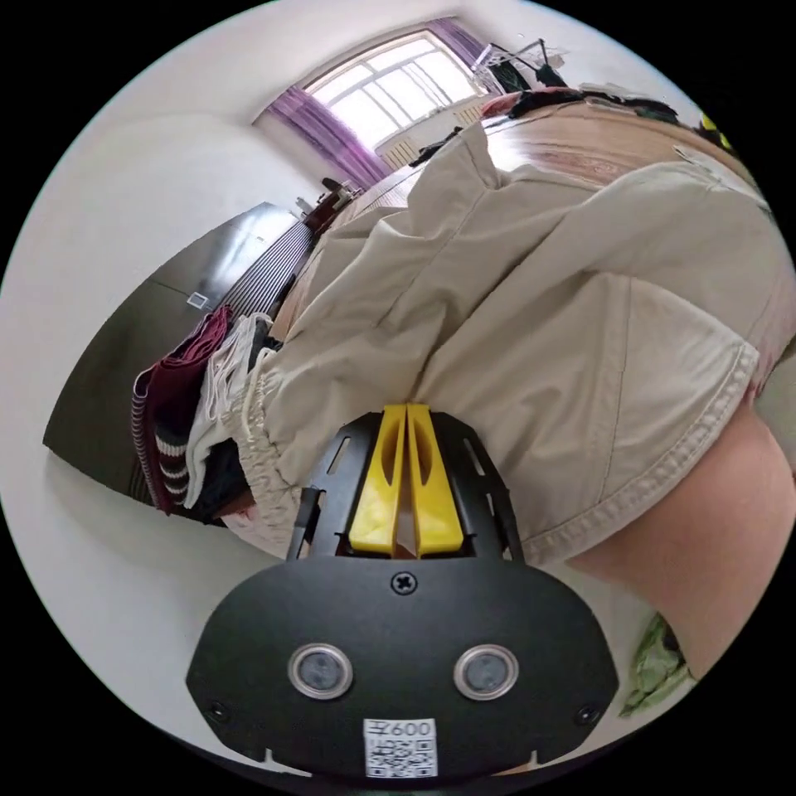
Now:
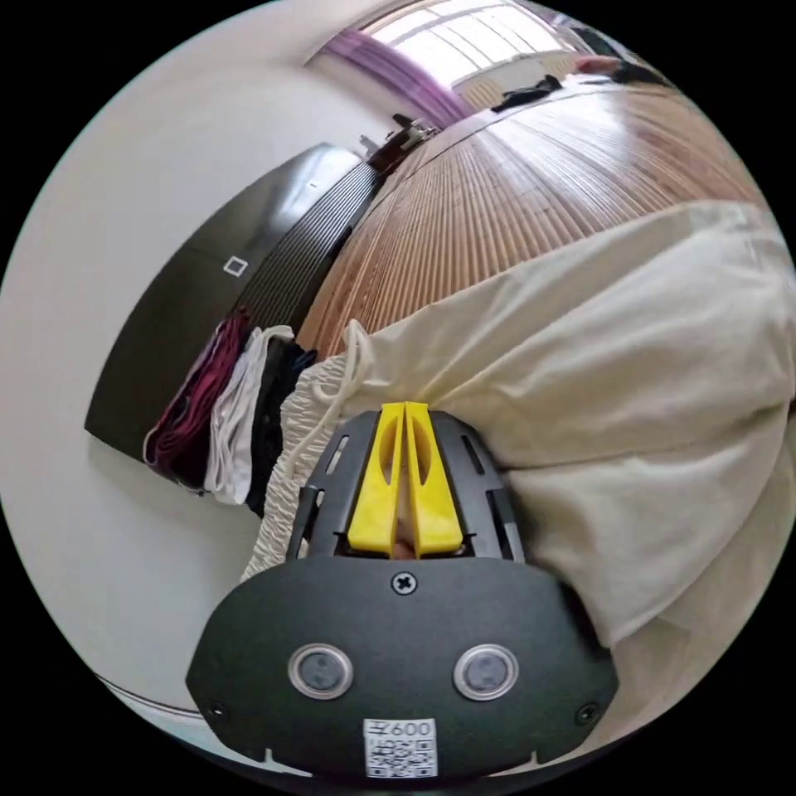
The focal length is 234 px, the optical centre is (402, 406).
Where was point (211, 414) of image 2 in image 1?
[207, 361]
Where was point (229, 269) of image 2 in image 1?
[192, 302]
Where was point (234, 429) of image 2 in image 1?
[228, 374]
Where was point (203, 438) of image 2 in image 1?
[199, 379]
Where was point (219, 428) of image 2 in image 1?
[215, 373]
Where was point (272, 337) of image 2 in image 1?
[258, 318]
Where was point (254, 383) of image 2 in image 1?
[246, 345]
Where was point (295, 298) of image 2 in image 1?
hidden
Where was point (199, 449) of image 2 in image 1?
[195, 391]
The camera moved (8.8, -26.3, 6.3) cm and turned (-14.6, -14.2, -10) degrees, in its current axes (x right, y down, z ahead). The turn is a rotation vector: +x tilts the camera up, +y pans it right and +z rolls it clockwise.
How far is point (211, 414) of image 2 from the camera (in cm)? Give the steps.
Same point in image 1: (207, 361)
Lens distortion: too large to triangulate
Depth ≈ 34.6 cm
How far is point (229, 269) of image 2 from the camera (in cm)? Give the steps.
Same point in image 1: (192, 302)
Lens distortion: too large to triangulate
Depth ≈ 82.7 cm
